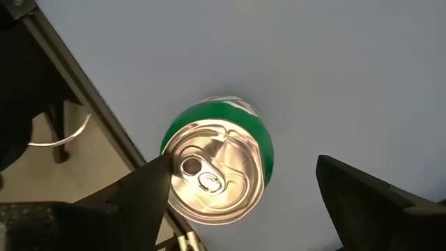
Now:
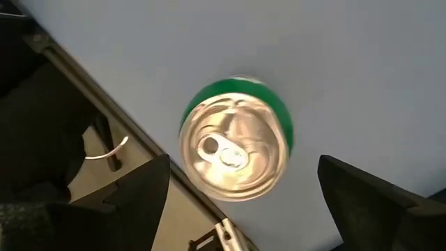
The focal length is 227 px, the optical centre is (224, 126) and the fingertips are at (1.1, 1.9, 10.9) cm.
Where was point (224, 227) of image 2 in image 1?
[188, 241]
